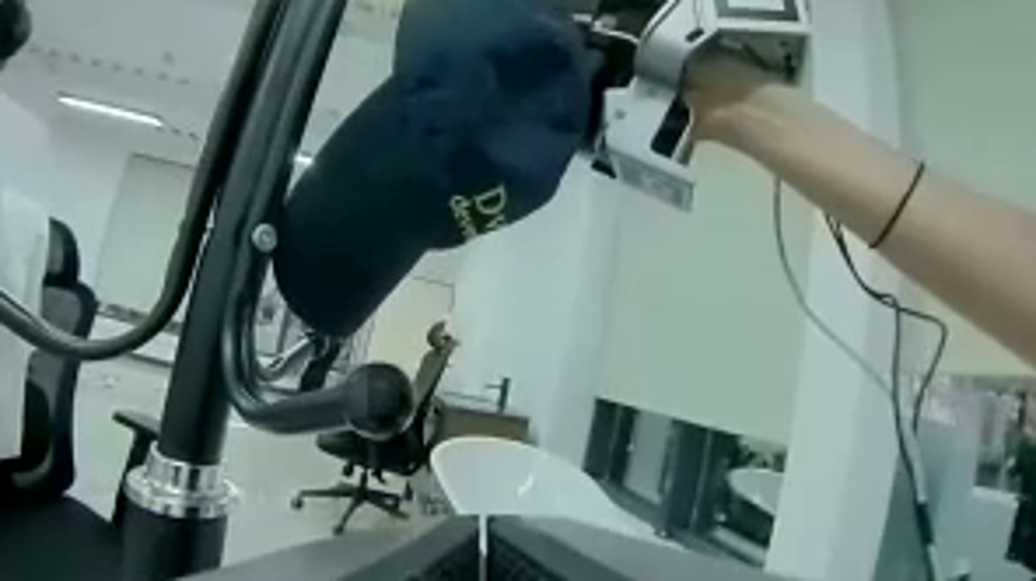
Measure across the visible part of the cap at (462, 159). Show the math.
Real size ~ 10.3 cm
Edges: (363, 104), (543, 205)
Apparent size = sqrt((543 - 363)**2 + (205 - 104)**2) = 206 px
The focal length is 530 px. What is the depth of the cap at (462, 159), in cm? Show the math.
Distance = focal length * real size / apparent size = 530 * 10.3 / 206 = 26.5 cm
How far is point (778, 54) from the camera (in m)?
0.295
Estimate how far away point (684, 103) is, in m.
0.307
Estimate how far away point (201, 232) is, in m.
0.242
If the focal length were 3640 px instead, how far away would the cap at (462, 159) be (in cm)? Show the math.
Distance = focal length * real size / apparent size = 3640 * 10.3 / 206 = 182.0 cm
